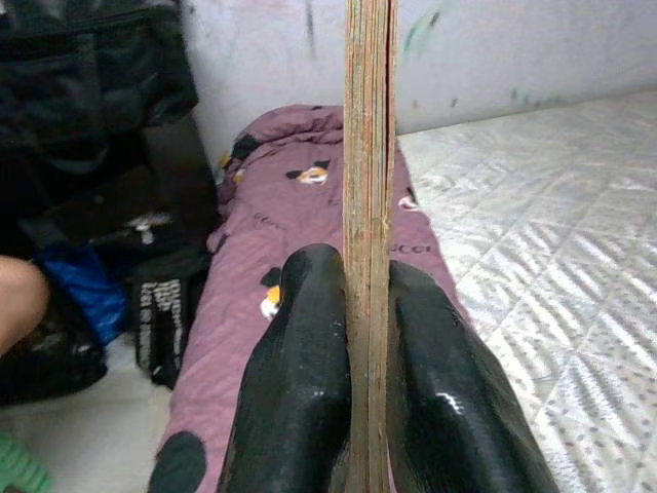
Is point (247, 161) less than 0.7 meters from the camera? Nope.
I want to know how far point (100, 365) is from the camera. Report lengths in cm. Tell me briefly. The range from the camera to point (100, 365) is 117.3 centimeters.
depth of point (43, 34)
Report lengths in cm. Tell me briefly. Looking through the camera, point (43, 34) is about 80.4 centimeters away.
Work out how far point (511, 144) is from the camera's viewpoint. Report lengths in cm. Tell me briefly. The camera sees point (511, 144) at a depth of 109.2 centimeters.
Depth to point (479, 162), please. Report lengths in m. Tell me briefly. The camera sees point (479, 162) at a depth of 1.027 meters.
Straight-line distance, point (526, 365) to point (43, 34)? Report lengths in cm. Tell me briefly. The distance separating point (526, 365) and point (43, 34) is roughly 101.0 centimeters.
